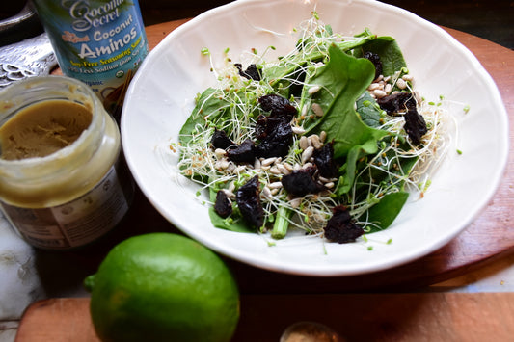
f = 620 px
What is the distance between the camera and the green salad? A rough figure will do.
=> 363 millimeters
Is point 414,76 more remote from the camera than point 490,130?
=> yes
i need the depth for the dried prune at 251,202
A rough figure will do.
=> 345 millimeters
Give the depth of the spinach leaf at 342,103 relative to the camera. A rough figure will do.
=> 356 millimeters
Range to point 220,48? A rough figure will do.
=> 421 millimeters
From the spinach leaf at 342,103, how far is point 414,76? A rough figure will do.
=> 78 millimeters
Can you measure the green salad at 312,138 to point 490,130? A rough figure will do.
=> 99 millimeters
